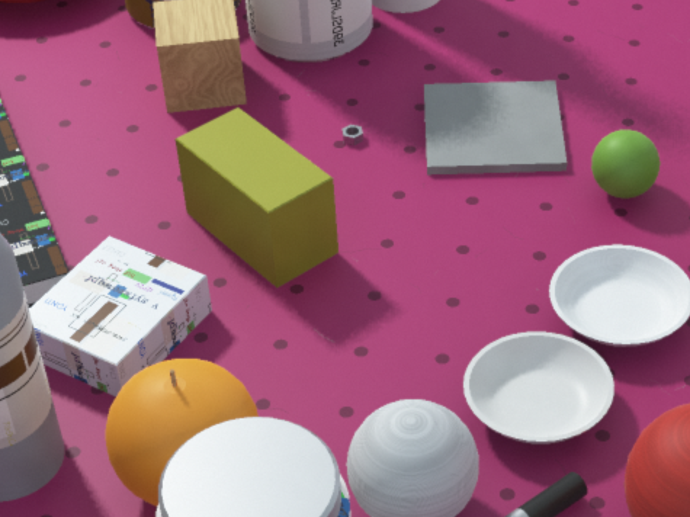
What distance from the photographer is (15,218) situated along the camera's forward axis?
98.2 cm

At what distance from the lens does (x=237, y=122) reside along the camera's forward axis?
97.5 centimetres

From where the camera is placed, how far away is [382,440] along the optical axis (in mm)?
773

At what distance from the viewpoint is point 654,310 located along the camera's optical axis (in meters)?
0.913

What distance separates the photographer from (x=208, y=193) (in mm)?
965

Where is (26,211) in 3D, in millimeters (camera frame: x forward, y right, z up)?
(987, -194, 29)

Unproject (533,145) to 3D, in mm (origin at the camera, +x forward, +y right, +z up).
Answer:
(1029, 123, 73)

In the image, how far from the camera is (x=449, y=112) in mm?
1060

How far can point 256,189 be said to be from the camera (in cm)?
92.6

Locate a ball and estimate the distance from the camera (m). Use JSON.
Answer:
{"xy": [625, 163], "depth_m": 0.966}

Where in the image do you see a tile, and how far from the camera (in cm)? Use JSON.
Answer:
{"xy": [493, 128], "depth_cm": 104.5}

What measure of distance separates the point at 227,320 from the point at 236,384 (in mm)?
126

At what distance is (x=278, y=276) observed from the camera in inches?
37.19
